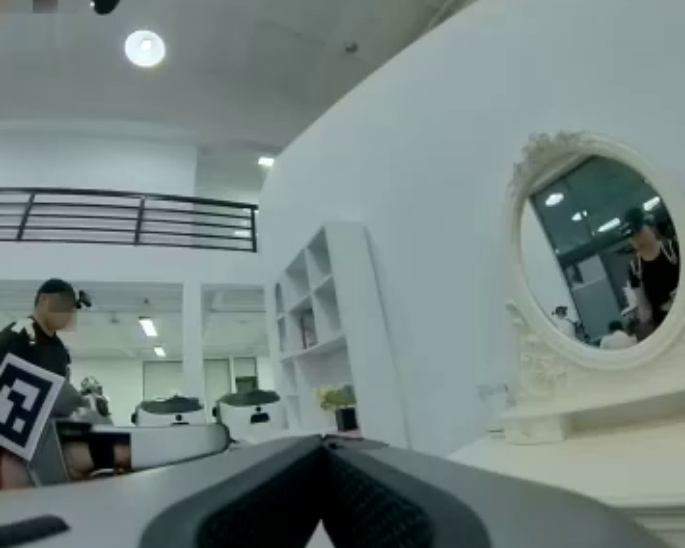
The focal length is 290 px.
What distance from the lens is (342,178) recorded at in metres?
1.99

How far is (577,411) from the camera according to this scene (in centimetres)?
60.3

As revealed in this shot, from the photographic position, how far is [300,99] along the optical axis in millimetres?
4795

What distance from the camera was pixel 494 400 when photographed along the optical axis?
84.5cm

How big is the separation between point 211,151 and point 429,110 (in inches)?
176.44

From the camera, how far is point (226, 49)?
373.4 centimetres

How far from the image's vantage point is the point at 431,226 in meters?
1.29

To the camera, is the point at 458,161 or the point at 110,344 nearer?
the point at 458,161

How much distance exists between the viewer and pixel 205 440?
197 millimetres

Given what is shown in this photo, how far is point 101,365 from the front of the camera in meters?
4.56

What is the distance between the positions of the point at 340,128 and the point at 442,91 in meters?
0.98

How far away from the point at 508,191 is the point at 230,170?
4.79 m

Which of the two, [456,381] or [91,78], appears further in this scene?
[91,78]

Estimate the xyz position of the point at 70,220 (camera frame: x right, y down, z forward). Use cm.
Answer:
(-339.5, -71.8, 277.9)

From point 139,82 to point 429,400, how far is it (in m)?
5.53

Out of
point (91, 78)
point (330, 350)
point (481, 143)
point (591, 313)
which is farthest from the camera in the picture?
point (91, 78)

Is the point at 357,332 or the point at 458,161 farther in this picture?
the point at 357,332

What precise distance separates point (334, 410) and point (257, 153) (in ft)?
15.80

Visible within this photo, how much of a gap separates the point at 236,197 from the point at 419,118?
12.600 feet

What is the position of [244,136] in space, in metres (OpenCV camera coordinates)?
(-1.715, -2.473, 4.751)

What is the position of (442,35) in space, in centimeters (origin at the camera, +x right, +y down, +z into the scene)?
(51.5, -119.4, 121.0)

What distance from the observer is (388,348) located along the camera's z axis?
4.753 ft

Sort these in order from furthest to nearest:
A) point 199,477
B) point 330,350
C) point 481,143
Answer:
point 330,350 → point 481,143 → point 199,477
